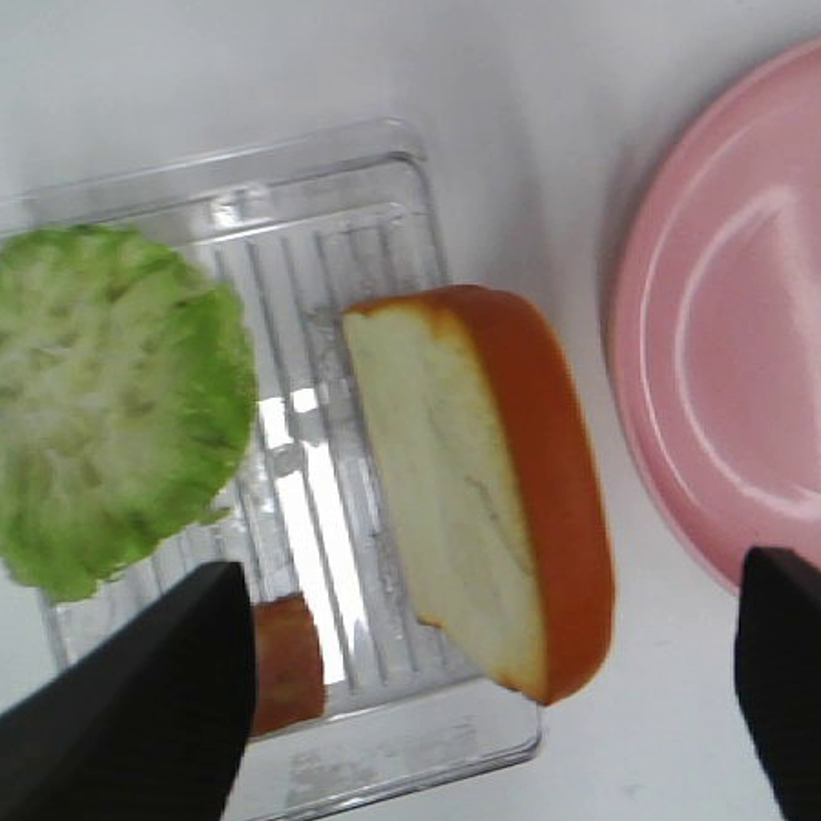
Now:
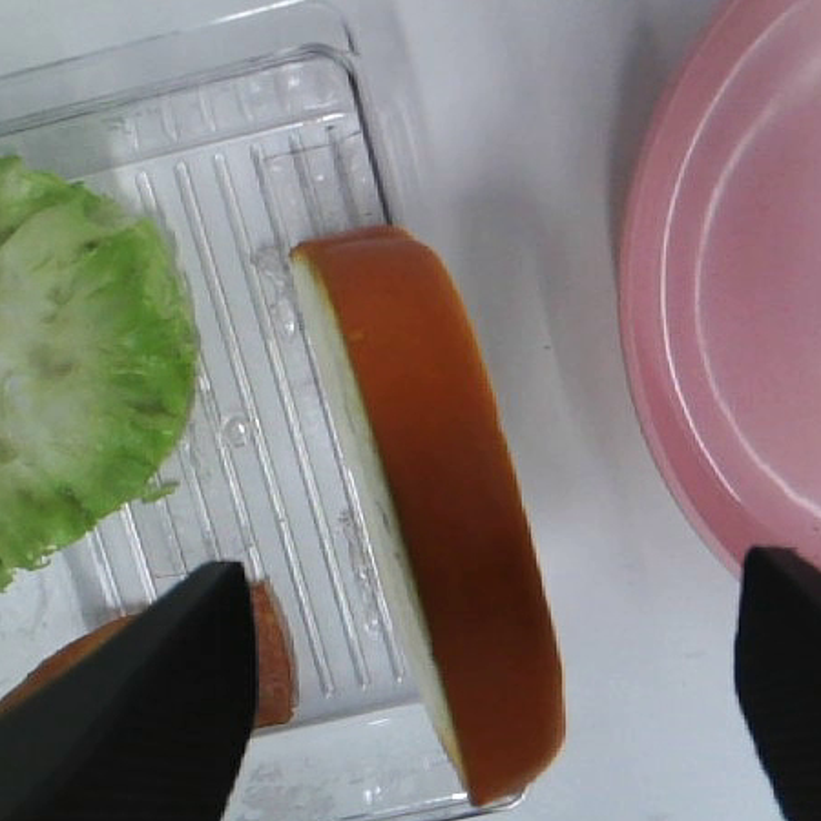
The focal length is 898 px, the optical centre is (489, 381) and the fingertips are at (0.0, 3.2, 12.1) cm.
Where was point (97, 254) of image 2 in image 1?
[184, 312]
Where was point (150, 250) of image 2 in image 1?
[225, 310]
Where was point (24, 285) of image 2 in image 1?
[125, 336]
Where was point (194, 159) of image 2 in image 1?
[262, 237]
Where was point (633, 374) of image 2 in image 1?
[622, 406]
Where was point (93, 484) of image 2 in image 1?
[160, 508]
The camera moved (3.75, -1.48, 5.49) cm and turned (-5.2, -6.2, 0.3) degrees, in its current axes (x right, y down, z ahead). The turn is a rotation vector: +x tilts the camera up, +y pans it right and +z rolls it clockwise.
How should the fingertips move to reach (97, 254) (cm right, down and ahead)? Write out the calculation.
In image 1: (184, 312)
Lens distortion: small
Without the rotation = (184, 312) rotated by (5.2, 6.2, -0.3) degrees = (286, 234)
Disparity in x = 286 - 97 = 189 px
Pixels from centre = 286 - 489 = -203 px
Depth = (focal length * move right - pixels from centre * move ahead) / disparity = (898 * 3.75 - (-203) * 5.49) / 189 = (3367.5 - (-1114.47)) / 189 = 4481.97 / 189 = 23.7 cm
Right of the camera: about -10.2 cm
Down from the camera: about -3.3 cm
Offset = (right, down, depth) - fingertips = (-10.2, -3.3, 23.7) - (0.0, 3.2, 12.1) = (-10.2, -6.5, 11.6) cm
Would the fingertips close on that exact spot? no
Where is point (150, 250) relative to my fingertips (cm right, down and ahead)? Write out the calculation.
In image 1: (225, 310)
Lens distortion: small
Without the rotation = (225, 310) rotated by (5.2, 6.2, -0.3) degrees = (325, 231)
Disparity in x = 325 - 150 = 175 px
Pixels from centre = 325 - 489 = -164 px
Depth = (focal length * move right - pixels from centre * move ahead) / disparity = (898 * 3.75 - (-164) * 5.49) / 175 = (3367.5 - (-900.36)) / 175 = 4267.86 / 175 = 24.4 cm
Right of the camera = (x - centre x) * depth / focal length = (150 - 489) * 24.4 / 898 = -9.2 cm
Down from the camera = (y - centre y) * depth / focal length = (250 - 381) * 24.4 / 898 = -3.6 cm
Offset = (right, down, depth) - fingertips = (-9.2, -3.6, 24.4) - (0.0, 3.2, 12.1) = (-9.2, -6.8, 12.3) cm
Would the fingertips close on that exact spot? no
